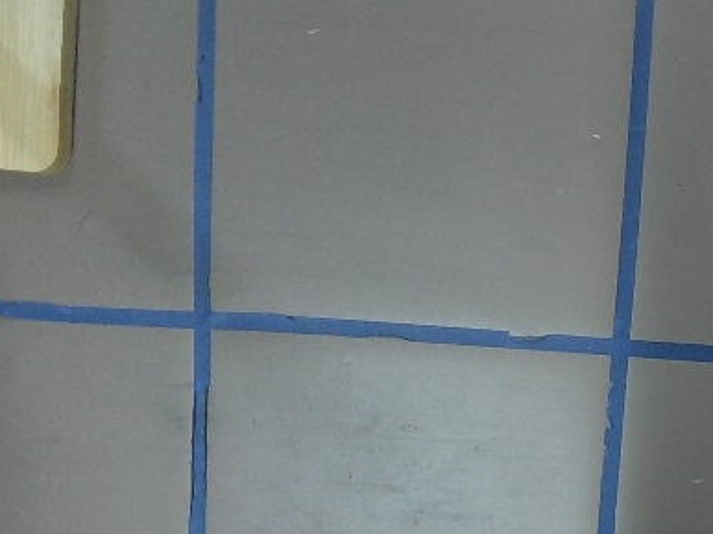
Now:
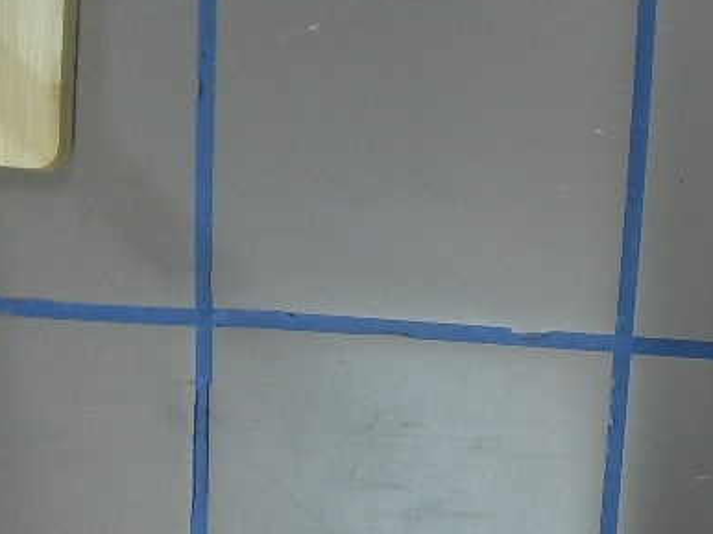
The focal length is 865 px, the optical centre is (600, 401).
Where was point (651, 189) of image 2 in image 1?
[648, 192]
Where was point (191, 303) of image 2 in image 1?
[189, 306]
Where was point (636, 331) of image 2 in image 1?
[633, 334]
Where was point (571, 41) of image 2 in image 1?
[569, 45]
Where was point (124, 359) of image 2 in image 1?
[123, 361]
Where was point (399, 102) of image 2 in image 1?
[398, 106]
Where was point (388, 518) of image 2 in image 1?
[387, 520]
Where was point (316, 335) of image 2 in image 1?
[315, 338]
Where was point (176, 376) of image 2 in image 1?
[175, 378]
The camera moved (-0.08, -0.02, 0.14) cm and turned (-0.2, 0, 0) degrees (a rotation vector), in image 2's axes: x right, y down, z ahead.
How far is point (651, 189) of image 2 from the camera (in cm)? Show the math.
Match in image 1: (648, 192)
Lens distortion: small
Corrected for the turn = (648, 192) rotated by (0.2, 0, 0) degrees = (648, 189)
Parallax in x = 648 - 651 = -3 px, too small to triangulate
Depth: about 47.5 cm
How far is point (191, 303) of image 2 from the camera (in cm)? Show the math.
Match in image 1: (189, 306)
Lens distortion: small
Corrected for the turn = (189, 306) rotated by (0.2, 0, 0) degrees = (189, 303)
Parallax in x = 189 - 191 = -2 px, too small to triangulate
Depth: about 48.9 cm
